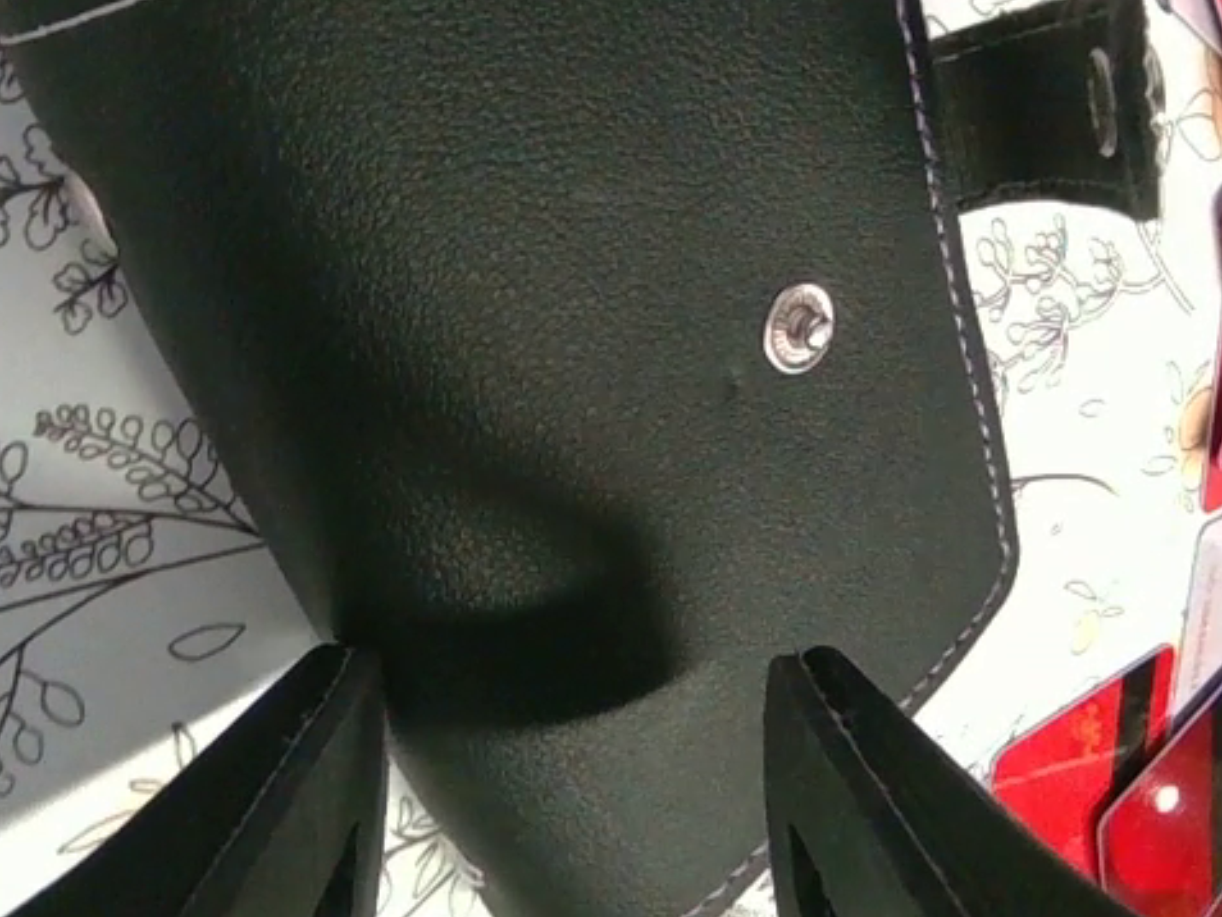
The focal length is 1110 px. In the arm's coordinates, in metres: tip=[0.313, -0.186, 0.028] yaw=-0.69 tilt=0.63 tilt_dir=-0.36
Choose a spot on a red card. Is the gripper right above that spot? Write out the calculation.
Red card: at (1064, 769)
Going straight down, the gripper lands at: (557, 687)
Offset right in the picture ≈ 0.116 m
Offset up in the picture ≈ -0.069 m
Picture right, in the arm's axes = (cos(yaw), sin(yaw)) = (cos(-0.69), sin(-0.69)) = (0.771, -0.637)
Picture up, in the arm's axes = (-sin(yaw), cos(yaw)) = (0.637, 0.771)
Move = offset right × picture right + offset up × picture up = 0.116 × (0.771, -0.637) + (-0.069) × (0.637, 0.771) = (0.045, -0.127) m
New position = tip + move = (0.313, -0.186) + (0.045, -0.127) = (0.358, -0.313) m
Length of the move = √(0.045² + (-0.127)²) = 0.135 m
Lined up (within 0.02 m)? 0.135 ≥ 0.02, so no
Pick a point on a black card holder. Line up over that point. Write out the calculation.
Black card holder: at (490, 116)
Going straight down, the gripper lands at: (557, 687)
Offset right in the picture ≈ -0.006 m
Offset up in the picture ≈ 0.050 m
Picture right, in the arm's axes = (cos(yaw), sin(yaw)) = (cos(-0.69), sin(-0.69)) = (0.771, -0.637)
Picture up, in the arm's axes = (-sin(yaw), cos(yaw)) = (0.637, 0.771)
Move = offset right × picture right + offset up × picture up = -0.006 × (0.771, -0.637) + 0.050 × (0.637, 0.771) = (0.027, 0.042) m
New position = tip + move = (0.313, -0.186) + (0.027, 0.042) = (0.340, -0.144) m
Length of the move = √(0.027² + 0.042²) = 0.050 m
Lined up before the move (within 0.02 m)? 0.050 ≥ 0.02, so no
